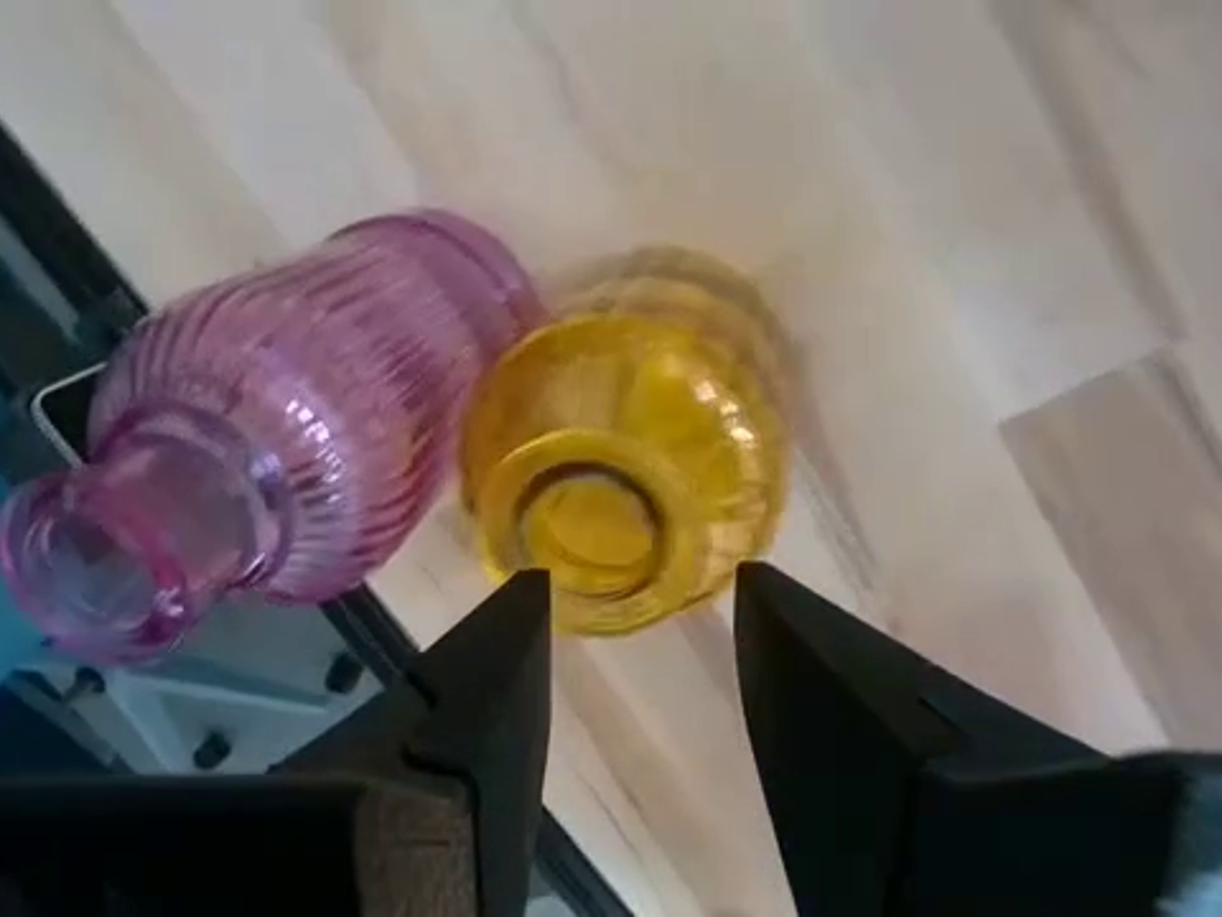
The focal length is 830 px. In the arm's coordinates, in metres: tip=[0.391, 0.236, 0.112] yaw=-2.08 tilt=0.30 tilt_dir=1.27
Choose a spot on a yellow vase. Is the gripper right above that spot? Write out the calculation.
Yellow vase: at (625, 472)
Going straight down, the gripper lands at: (681, 512)
Gap right in the picture: about -0.009 m
Gap up in the picture: about 0.006 m
Picture right, in the arm's axes = (cos(yaw), sin(yaw)) = (cos(-2.08), sin(-2.08)) = (-0.487, -0.873)
Picture up, in the arm's axes = (-sin(yaw), cos(yaw)) = (0.873, -0.487)
Move = gap right * picture right + gap up * picture up = -0.009 * (-0.487, -0.873) + 0.006 * (0.873, -0.487) = (0.010, 0.005) m
Target = tip + move = (0.391, 0.236) + (0.010, 0.005) = (0.401, 0.241) m
Length of the move = sqrt(0.010^2 + 0.005^2) = 0.011 m
Lined up (within 0.02 m)? 0.011 < 0.02, so yes
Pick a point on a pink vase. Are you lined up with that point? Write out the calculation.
Pink vase: at (286, 406)
Going straight down, the gripper lands at: (681, 512)
Gap right in the picture: about -0.067 m
Gap up in the picture: about 0.013 m
Picture right, in the arm's axes = (cos(yaw), sin(yaw)) = (cos(-2.08), sin(-2.08)) = (-0.487, -0.873)
Picture up, in the arm's axes = (-sin(yaw), cos(yaw)) = (0.873, -0.487)
Move = gap right * picture right + gap up * picture up = -0.067 * (-0.487, -0.873) + 0.013 * (0.873, -0.487) = (0.044, 0.052) m
Target = tip + move = (0.391, 0.236) + (0.044, 0.052) = (0.435, 0.288) m
Length of the move = sqrt(0.044^2 + 0.052^2) = 0.068 m
Lined up (within 0.02 m)? 0.068 >= 0.02, so no
